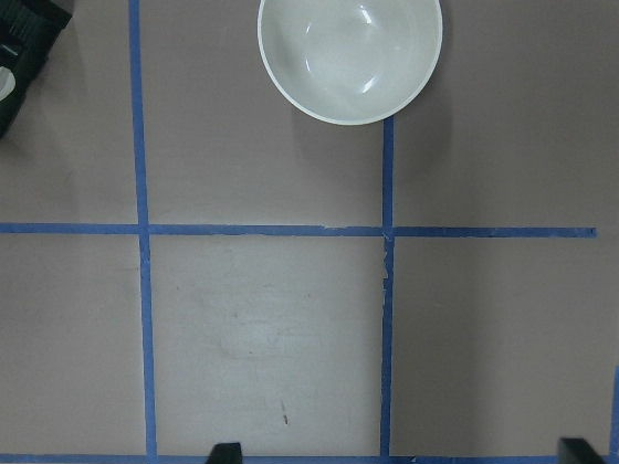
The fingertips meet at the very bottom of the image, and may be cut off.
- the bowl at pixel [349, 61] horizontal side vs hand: left
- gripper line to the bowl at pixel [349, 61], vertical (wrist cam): 21.8 cm up
